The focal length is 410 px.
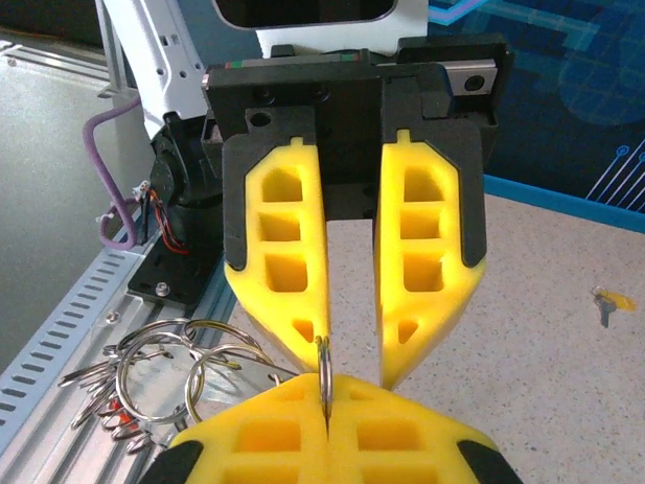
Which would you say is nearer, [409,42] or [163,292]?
[409,42]

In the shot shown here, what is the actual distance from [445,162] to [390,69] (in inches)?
1.34

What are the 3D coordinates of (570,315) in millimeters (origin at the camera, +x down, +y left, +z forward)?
(88, -297, 485)

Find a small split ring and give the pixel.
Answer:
[323, 367]

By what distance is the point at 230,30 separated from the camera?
616mm

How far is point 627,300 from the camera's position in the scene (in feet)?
1.713

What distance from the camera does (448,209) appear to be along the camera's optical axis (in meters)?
0.106

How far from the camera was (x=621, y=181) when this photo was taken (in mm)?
678

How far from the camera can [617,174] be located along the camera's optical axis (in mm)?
672

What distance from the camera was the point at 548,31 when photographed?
1.820 feet

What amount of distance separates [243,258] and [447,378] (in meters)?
0.346

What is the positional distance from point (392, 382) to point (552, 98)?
0.658 m

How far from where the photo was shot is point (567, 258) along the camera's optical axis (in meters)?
0.563

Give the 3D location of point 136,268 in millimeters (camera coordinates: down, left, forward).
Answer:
(27, 193, 421)

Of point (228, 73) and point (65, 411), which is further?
point (65, 411)

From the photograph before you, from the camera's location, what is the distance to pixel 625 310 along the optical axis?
19.96 inches

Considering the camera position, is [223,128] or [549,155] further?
[549,155]
